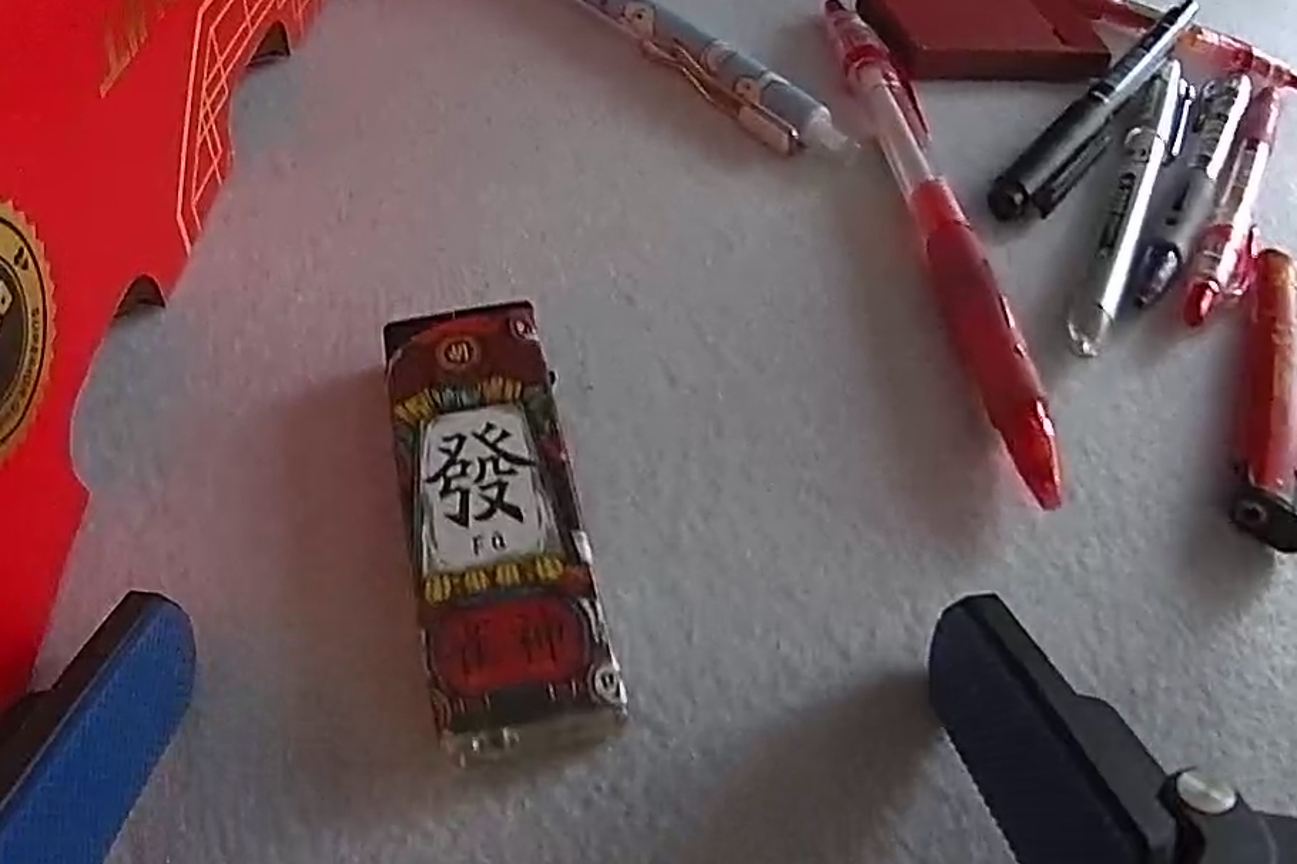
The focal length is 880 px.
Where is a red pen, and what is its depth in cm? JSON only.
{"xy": [954, 267], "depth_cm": 14.6}
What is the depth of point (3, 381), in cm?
9.8
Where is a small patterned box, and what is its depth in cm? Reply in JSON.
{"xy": [505, 538], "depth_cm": 11.2}
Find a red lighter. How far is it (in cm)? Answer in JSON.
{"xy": [1274, 395], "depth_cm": 12.8}
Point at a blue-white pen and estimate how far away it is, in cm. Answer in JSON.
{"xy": [654, 32], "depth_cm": 19.1}
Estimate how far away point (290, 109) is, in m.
0.18
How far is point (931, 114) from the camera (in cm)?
18.7
